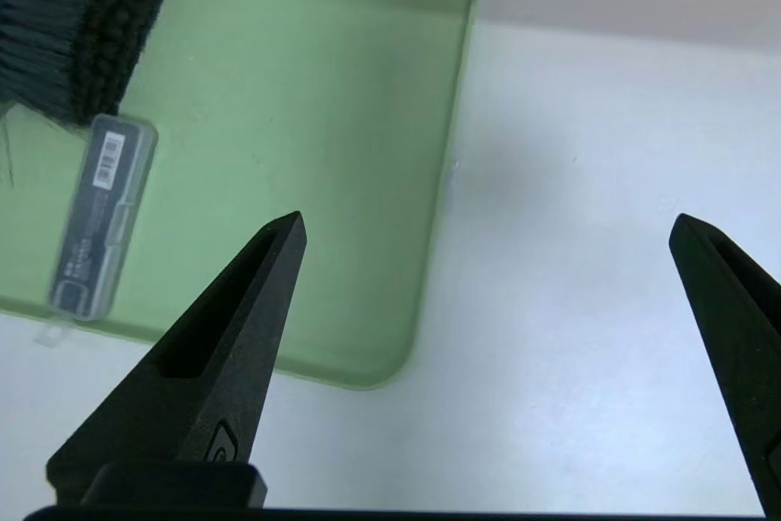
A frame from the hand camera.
How long is the grey case at x=99, y=218 in reality? (in millimetres) Answer in a sentence.
Answer:
It's 129 mm long.
Does the grey case at x=99, y=218 stretch wider than 50 mm? (Y/N)
Answer:
N
What's the distance to the grey case at x=99, y=218 from the camera position? (in millimetres) Answer in a sentence.
Answer:
That's 298 mm.
